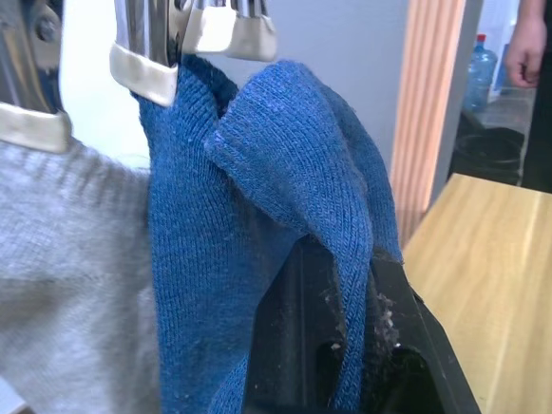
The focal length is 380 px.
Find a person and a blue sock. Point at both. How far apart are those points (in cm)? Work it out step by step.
Person: at (542, 58), depth ≈ 73.9 cm
Blue sock: at (190, 247), depth ≈ 9.1 cm
Offset in the image plane ≈ 60.8 cm
Depth offset = 73.9 - 9.1 = 64.8 cm
Distance = sqrt(offset in the image plane^2 + depth offset^2) = sqrt(60.8^2 + 64.8^2) = 88.9 cm
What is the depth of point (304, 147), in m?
0.073
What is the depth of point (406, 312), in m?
0.066
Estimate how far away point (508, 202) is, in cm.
40.1
